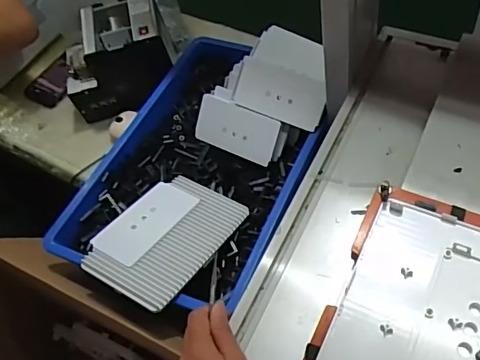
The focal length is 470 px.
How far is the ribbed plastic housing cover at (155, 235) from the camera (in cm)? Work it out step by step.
Edge pixels: (209, 188), (113, 288)
True size ~ 18.5 cm
Apparent size = sqrt((209 - 113)**2 + (288 - 188)**2) = 139 px
Depth = focal length * true size / apparent size = 470 * 18.5 / 139 = 62.6 cm
